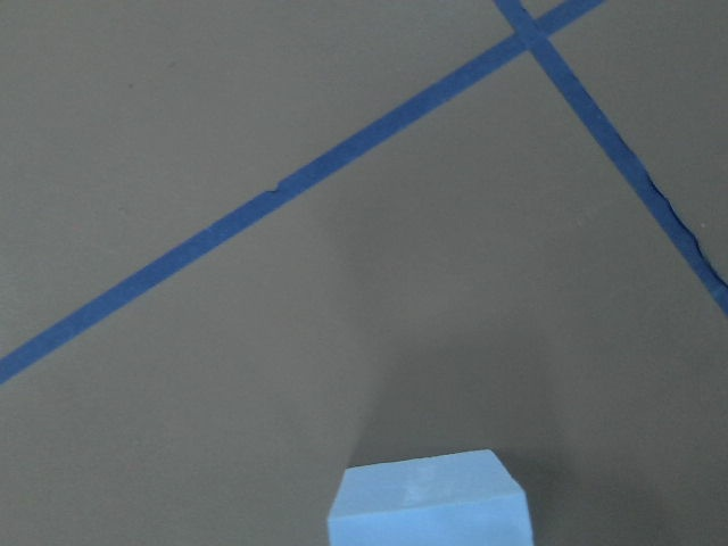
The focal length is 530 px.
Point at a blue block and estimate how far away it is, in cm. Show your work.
Pixel: (458, 499)
Edge pixels: (336, 498), (526, 498)
Span in the image = 526 − 336 = 190 px
Physical span ≈ 6.1 cm
Depth = focal length × physical span / span in the image = 530 × 6.1 / 190 = 17.0 cm
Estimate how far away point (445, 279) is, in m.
0.228
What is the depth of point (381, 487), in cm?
18.1
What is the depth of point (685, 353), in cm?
22.0
